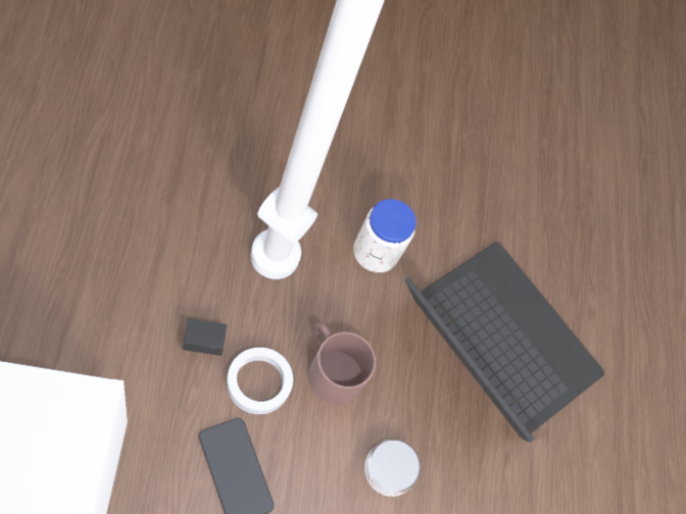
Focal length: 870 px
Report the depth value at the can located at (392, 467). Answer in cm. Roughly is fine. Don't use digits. One hundred thirty-four centimetres.
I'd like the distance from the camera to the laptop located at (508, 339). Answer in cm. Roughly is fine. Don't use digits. One hundred fifty centimetres.
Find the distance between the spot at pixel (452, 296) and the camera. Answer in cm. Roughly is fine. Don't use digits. One hundred fifty-two centimetres.
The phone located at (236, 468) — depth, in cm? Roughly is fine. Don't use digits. One hundred thirty-two centimetres.
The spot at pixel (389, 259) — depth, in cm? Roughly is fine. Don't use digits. One hundred forty-seven centimetres.
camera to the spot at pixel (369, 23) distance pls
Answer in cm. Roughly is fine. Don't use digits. Ninety-four centimetres.
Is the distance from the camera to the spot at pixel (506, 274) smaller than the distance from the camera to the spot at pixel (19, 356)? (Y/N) N.
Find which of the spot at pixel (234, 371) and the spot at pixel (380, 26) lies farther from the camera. The spot at pixel (380, 26).
